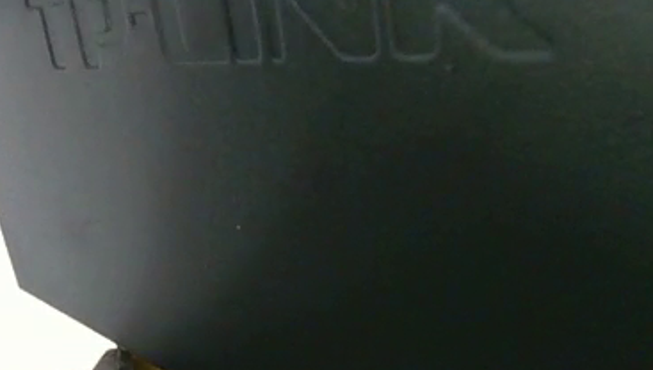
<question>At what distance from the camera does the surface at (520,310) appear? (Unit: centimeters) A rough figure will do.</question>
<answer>7 centimeters, roughly.</answer>
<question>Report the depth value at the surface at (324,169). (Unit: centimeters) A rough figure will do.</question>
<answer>About 8 centimeters from the camera.</answer>
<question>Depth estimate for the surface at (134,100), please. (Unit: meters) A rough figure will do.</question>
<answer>The depth is 0.10 meters.</answer>
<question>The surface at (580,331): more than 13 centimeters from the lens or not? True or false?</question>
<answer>False</answer>
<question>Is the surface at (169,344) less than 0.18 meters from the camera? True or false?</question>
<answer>True</answer>
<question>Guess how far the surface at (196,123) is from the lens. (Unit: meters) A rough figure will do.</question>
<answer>It's 0.09 meters away.</answer>
